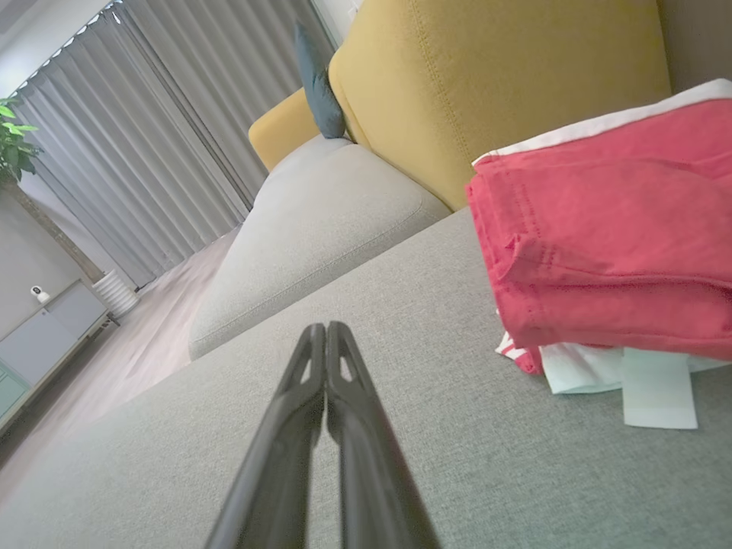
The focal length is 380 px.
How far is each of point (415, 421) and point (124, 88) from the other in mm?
4105

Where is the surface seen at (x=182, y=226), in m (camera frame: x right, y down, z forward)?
(-1.894, -0.500, 3.748)

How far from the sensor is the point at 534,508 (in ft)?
0.521

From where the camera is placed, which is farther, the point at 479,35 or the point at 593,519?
the point at 479,35

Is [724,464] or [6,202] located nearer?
[724,464]

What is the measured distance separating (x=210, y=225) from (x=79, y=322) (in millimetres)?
1608

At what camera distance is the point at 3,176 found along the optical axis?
2640mm

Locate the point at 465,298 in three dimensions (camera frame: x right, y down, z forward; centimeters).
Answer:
(7.3, 1.8, 28.8)

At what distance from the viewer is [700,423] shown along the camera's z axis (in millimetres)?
159

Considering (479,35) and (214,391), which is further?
(479,35)

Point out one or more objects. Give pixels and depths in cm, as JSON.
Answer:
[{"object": "garment", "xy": [642, 252], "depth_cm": 16.6}]

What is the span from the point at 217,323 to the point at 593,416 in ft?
2.046

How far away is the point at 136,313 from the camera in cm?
291.3

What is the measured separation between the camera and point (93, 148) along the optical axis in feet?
10.983

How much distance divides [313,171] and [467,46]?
0.916 meters

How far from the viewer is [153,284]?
3.619 metres

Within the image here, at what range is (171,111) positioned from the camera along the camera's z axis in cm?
335.2

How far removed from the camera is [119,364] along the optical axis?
6.587ft
